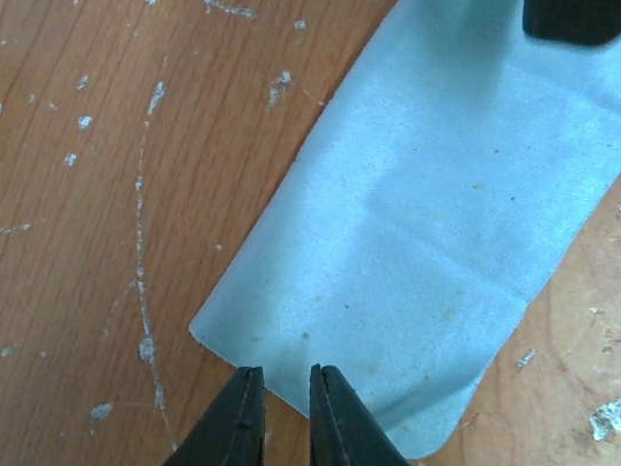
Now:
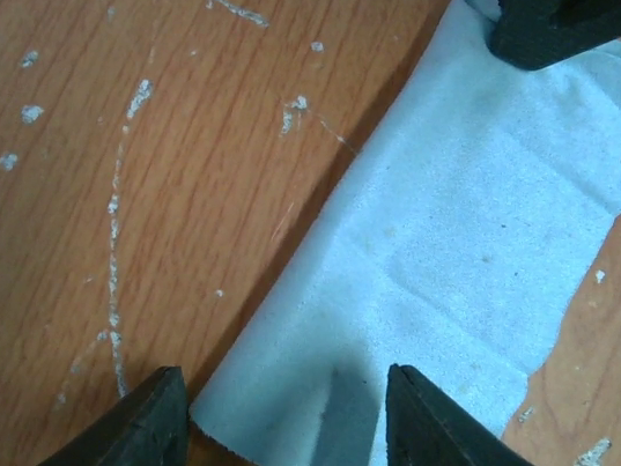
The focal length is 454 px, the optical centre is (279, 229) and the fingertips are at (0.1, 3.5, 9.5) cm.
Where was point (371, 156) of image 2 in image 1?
[344, 98]
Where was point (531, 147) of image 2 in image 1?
[530, 65]
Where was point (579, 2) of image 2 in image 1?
out of view
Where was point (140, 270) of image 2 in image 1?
[158, 232]
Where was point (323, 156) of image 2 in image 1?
[305, 121]
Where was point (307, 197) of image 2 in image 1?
[290, 158]
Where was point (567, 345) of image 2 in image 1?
[578, 279]
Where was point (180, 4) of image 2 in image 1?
[185, 15]
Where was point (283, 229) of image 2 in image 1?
[271, 189]
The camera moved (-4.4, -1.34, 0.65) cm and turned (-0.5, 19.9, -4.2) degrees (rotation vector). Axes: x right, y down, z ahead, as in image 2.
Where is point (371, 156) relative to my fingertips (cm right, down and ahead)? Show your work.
Same point in image 1: (344, 98)
Lens distortion: small
Corrected for the turn = (344, 98) rotated by (0.5, -19.9, 4.2) degrees = (194, 92)
Shift in x = 194 - 371 = -177 px
Pixels from centre = 194 - 279 = -85 px
Depth = (focal length · move right - pixels from centre · move ahead) / shift = (454 · (-4.4) - (-85) · 0.65) / (-177) = (-1997.6 - (-55.25)) / (-177) = -1942.35 / (-177) = 11.0 cm
Right of the camera = (x - centre x) · depth / focal length = (371 - 279) · 11.0 / 454 = 2.2 cm
Down from the camera = (y - centre y) · depth / focal length = (156 - 229) · 11.0 / 454 = -1.8 cm
Offset = (right, down, depth) - fingertips = (2.2, -1.8, 11.0) - (0.1, 3.5, 9.5) = (2.1, -5.3, 1.5) cm
Would closing now pinch that exact spot? no
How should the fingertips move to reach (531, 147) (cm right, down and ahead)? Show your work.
Same point in image 1: (530, 65)
Lens distortion: small
Corrected for the turn = (530, 65) rotated by (0.5, -19.9, 4.2) degrees = (361, 91)
Shift in x = 361 - 531 = -170 px
Pixels from centre = 361 - 279 = 82 px
Depth = (focal length · move right - pixels from centre · move ahead) / shift = (454 · (-4.4) - 82 · 0.65) / (-170) = (-1997.6 - 53.3) / (-170) = -2050.9 / (-170) = 12.1 cm
Right of the camera = (x - centre x) · depth / focal length = (531 - 279) · 12.1 / 454 = 6.7 cm
Down from the camera = (y - centre y) · depth / focal length = (147 - 229) · 12.1 / 454 = -2.2 cm
Offset = (right, down, depth) - fingertips = (6.7, -2.2, 12.1) - (0.1, 3.5, 9.5) = (6.6, -5.7, 2.6) cm
Would closing now pinch that exact spot? no
